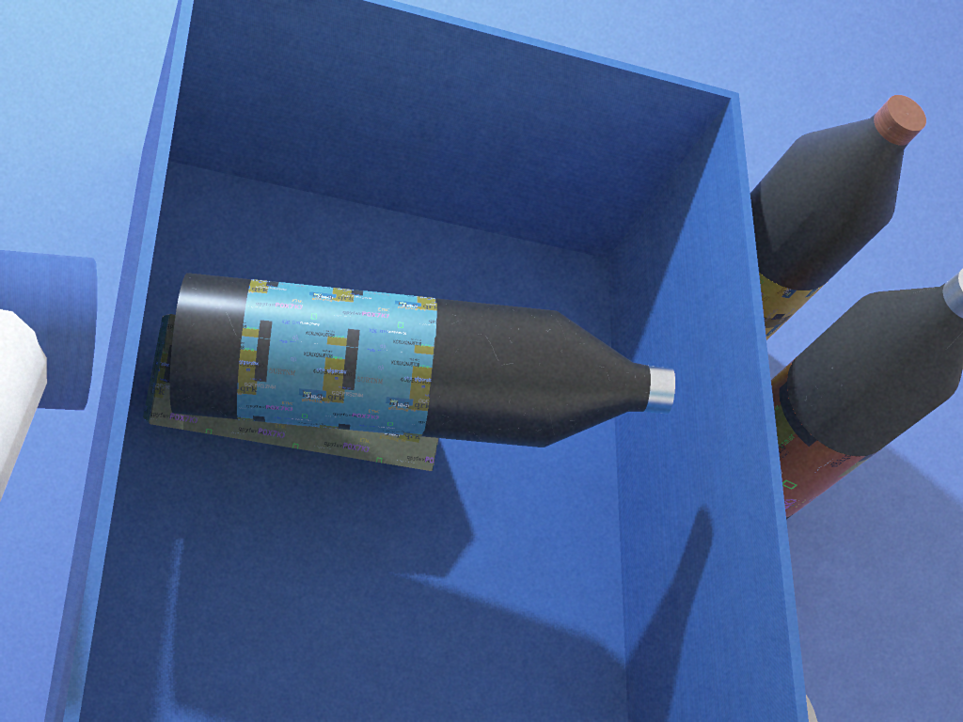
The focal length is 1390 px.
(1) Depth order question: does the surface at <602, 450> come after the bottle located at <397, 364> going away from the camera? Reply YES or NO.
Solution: YES
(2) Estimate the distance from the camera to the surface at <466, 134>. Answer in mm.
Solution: 1048 millimeters
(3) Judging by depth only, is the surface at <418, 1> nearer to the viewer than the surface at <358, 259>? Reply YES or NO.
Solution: NO
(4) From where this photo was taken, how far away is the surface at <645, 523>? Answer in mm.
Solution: 1015 millimeters
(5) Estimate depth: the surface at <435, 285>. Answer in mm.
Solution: 1109 millimeters
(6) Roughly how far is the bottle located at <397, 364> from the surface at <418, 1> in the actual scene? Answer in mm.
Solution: 538 millimeters
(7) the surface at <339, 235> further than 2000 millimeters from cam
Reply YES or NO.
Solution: NO
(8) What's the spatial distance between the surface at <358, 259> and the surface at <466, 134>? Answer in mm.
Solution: 133 millimeters
